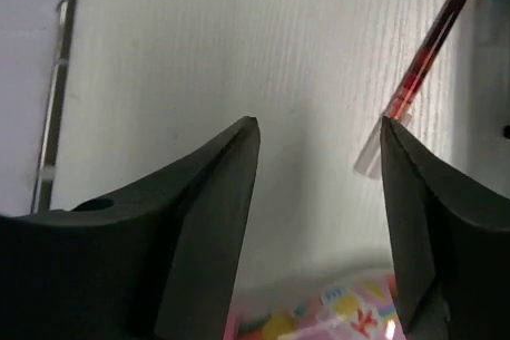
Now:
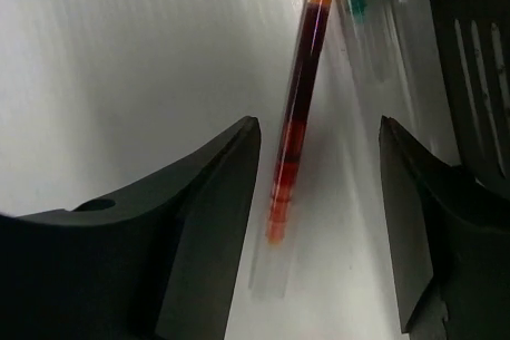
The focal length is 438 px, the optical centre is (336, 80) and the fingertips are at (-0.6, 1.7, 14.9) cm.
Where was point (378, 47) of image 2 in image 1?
[497, 22]
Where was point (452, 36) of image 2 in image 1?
out of view
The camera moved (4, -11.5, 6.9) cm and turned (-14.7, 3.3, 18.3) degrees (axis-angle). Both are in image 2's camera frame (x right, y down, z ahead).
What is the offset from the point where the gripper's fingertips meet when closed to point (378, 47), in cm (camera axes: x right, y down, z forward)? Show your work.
Match in image 1: (497, 22)
Lens distortion: small
With the camera's turn undone = (497, 22) rotated by (14.7, -3.3, -18.3) degrees = (435, -144)
Disparity in y = -144 − 47 = -191 px
Pixels from centre = -144 − 80 = -224 px
Depth = (focal length × move down − pixels from centre × move ahead) ÷ disparity = (438 × (-11.5) − (-224) × 6.9) ÷ (-191) = (-5037 − (-1545.6)) ÷ (-191) = -3491.4 ÷ (-191) = 18.3 cm
Right of the camera = (x − centre x) × depth ÷ focal length = (378 − 336) × 18.3 ÷ 438 = 1.8 cm
Down from the camera = (y − centre y) × depth ÷ focal length = (47 − 80) × 18.3 ÷ 438 = -1.4 cm
Offset = (right, down, depth) − fingertips = (1.8, -1.4, 18.3) − (-0.6, 1.7, 14.9) = (2.4, -3.1, 3.4) cm
Between the fingers? no
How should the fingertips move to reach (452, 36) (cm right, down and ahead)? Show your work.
Match in image 1: out of view, so can't triangulate
Depth ≈ 15.9 cm
Right of the camera = (x − centre x) × depth ÷ focal length = (452 − 336) × 15.9 ÷ 438 = 4.2 cm
Down from the camera = (y − centre y) × depth ÷ focal length = (36 − 80) × 15.9 ÷ 438 = -1.6 cm
Offset = (right, down, depth) − fingertips = (4.2, -1.6, 15.9) − (-0.6, 1.7, 14.9) = (4.8, -3.3, 1.0) cm
Between the fingers? no
